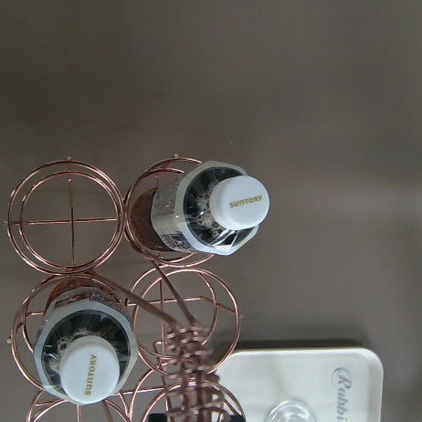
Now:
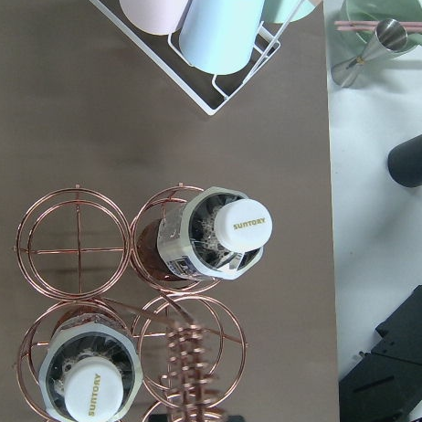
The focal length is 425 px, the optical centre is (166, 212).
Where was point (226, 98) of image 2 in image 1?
out of view
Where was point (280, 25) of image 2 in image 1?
out of view
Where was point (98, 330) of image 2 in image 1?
moved
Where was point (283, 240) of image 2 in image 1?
[369, 89]
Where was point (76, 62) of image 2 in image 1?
out of view
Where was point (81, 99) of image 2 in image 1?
out of view
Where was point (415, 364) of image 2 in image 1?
out of view
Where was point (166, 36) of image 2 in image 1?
out of view
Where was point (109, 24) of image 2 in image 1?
out of view
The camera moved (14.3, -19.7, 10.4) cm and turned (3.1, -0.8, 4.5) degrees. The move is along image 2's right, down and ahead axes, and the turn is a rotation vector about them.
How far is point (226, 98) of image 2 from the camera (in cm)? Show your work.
Same point in image 1: out of view, so can't triangulate
Estimated depth: about 51.0 cm
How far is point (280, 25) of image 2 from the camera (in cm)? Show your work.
Same point in image 1: out of view, so can't triangulate
Estimated depth: about 54.1 cm
